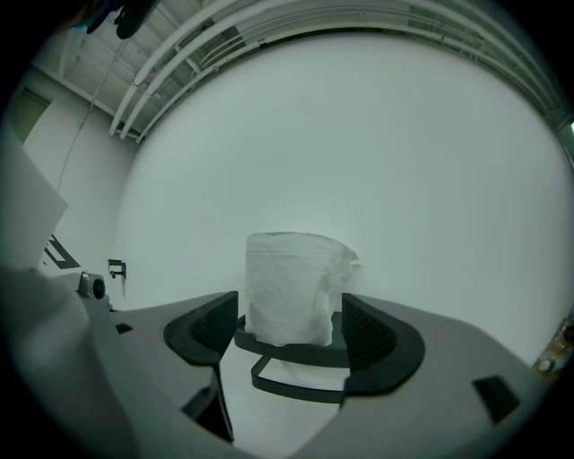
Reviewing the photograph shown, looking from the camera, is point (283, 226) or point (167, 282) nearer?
point (283, 226)

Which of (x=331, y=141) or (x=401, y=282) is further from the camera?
(x=331, y=141)

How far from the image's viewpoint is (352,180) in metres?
0.193

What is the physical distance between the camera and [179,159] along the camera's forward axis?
34.9cm

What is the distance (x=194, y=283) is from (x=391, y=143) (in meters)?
0.477

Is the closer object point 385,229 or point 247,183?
point 385,229

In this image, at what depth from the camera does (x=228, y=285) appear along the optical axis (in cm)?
22.4

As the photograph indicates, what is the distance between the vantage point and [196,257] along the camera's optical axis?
25.7 centimetres

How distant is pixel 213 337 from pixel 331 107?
394 mm

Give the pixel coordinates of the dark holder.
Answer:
[296, 357]

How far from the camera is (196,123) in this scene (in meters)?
0.367

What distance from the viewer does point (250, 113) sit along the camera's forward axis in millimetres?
295

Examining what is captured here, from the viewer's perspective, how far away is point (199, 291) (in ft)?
0.793

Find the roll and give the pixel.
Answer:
(289,289)

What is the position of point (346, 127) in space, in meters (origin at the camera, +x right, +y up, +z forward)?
(0.112, 0.193, 0.212)

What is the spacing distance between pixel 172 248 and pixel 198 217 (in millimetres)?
128

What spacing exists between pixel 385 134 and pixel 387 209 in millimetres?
149

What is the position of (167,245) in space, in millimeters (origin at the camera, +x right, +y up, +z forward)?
(-335, -47, 301)

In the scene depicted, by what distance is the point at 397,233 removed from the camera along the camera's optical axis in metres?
0.159
